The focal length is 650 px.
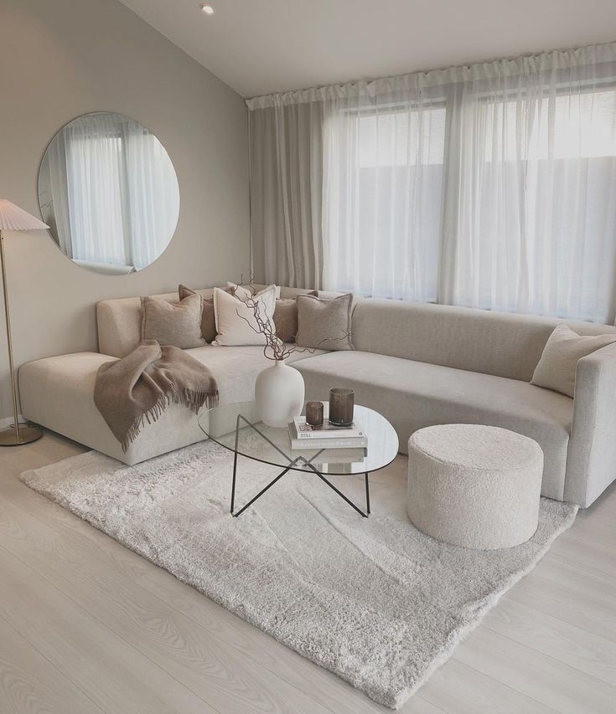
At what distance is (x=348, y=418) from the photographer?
8.79 feet

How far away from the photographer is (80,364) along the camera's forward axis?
377cm

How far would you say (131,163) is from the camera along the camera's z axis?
434 cm

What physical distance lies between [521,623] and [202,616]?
1034 millimetres

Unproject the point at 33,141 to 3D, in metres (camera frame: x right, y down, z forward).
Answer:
(-1.60, -1.26, 3.82)

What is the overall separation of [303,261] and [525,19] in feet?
7.45

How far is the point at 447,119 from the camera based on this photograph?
162 inches

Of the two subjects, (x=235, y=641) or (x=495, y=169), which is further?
(x=495, y=169)

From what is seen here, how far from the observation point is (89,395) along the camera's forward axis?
11.2ft

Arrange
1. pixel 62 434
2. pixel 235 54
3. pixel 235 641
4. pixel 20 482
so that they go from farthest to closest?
pixel 235 54, pixel 62 434, pixel 20 482, pixel 235 641

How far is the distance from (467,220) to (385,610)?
272cm

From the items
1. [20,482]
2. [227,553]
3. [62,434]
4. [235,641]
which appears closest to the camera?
[235,641]

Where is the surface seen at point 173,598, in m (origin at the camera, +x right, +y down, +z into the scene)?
(-0.46, 0.83, 2.24)

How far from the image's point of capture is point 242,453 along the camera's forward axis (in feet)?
8.66

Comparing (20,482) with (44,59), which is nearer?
(20,482)

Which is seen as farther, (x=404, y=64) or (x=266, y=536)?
(x=404, y=64)

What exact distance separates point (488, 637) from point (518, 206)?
2655 millimetres

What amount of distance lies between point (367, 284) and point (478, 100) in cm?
142

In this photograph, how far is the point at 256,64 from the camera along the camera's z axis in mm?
4578

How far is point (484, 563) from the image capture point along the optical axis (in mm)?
2412

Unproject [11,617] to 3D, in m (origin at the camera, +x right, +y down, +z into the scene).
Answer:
(-0.97, 0.85, 2.14)

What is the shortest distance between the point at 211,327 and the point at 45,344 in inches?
41.0

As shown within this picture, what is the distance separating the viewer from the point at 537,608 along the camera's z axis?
2.18 metres
